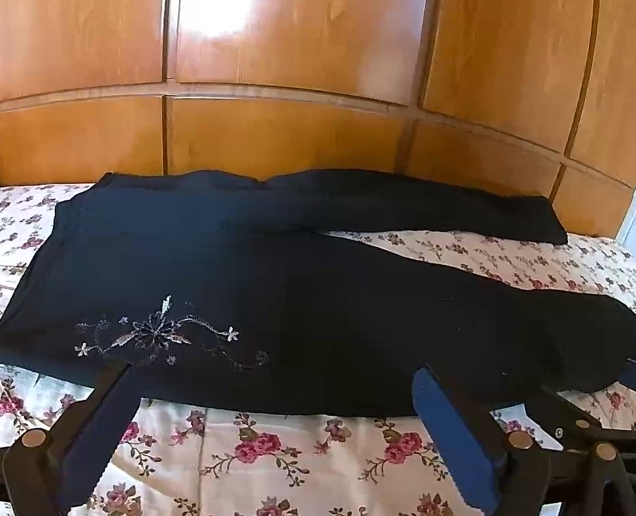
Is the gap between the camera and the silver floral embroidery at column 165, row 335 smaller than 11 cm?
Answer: No
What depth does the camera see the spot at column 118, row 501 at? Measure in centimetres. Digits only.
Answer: 14.3
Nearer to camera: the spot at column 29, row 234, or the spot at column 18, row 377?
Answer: spot at column 18, row 377
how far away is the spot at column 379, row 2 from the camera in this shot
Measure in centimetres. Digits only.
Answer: 41.9
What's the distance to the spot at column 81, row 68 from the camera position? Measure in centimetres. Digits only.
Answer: 39.8
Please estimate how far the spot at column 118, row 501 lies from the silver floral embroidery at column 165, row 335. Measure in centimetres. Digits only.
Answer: 13.1
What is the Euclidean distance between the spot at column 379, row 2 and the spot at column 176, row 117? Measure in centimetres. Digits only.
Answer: 35.9
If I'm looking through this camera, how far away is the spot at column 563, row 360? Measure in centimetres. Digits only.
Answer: 30.6
